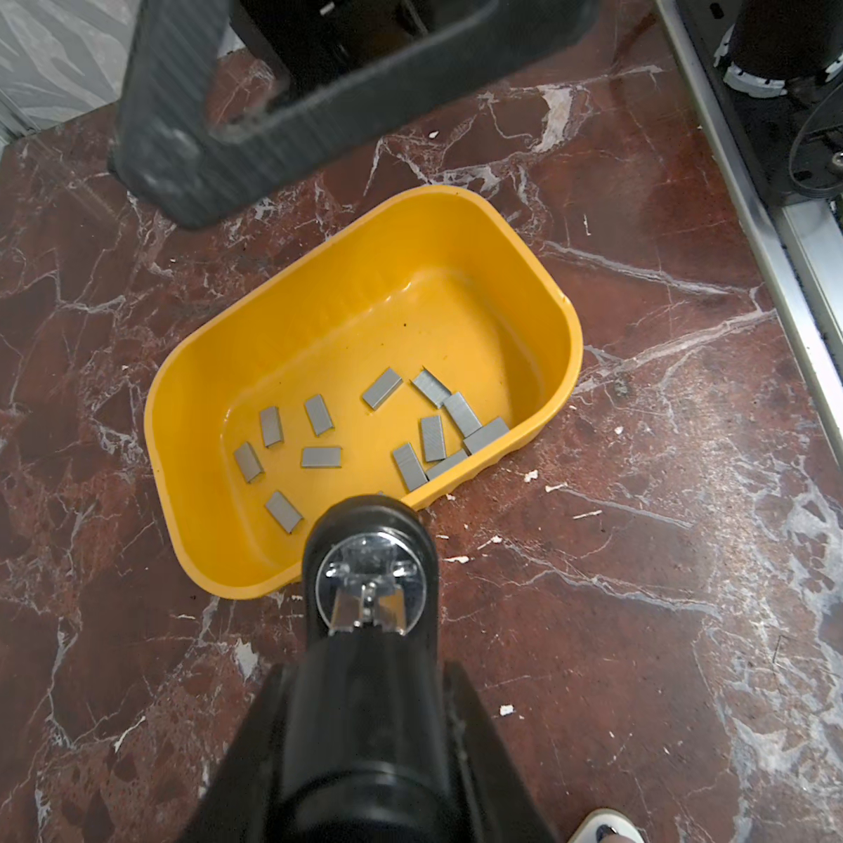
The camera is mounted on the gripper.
Operator: Compute the real length of the yellow tray. Answer in cm. Digits only.
Robot: 24
Operator: What's the camera's distance to the yellow tray? Answer in cm. Digits only.
Robot: 30
Operator: Looking at this photo, what's the depth of the black stapler? Answer in cm. Digits only.
Robot: 11
